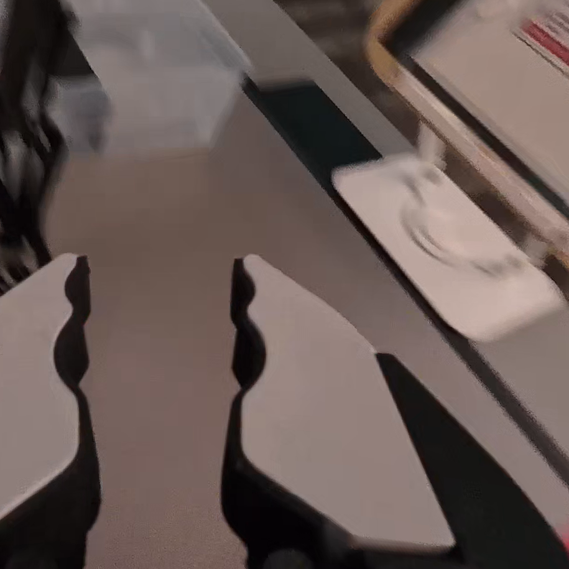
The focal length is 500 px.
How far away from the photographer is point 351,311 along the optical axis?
0.493 meters

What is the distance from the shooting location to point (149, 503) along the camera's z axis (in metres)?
0.321

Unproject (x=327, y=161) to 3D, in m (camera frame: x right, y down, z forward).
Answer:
(0.042, -0.144, 0.617)

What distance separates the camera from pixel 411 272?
1.809ft

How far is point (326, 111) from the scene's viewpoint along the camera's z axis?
68.1 cm

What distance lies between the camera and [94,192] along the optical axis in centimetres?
45.4

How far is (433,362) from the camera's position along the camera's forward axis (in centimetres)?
49.5

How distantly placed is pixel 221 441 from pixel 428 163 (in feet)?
1.305

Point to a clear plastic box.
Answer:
(152, 54)

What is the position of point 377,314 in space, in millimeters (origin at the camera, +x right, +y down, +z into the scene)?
(79, 28, 504)

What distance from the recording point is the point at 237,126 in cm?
59.6

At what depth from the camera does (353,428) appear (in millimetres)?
82
